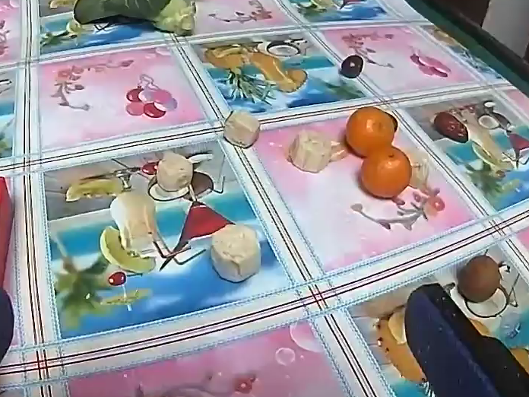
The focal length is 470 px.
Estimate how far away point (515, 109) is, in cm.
37.4
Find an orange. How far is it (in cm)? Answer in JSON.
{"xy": [369, 128], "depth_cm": 29.8}
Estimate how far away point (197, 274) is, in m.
0.237
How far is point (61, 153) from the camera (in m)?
0.305
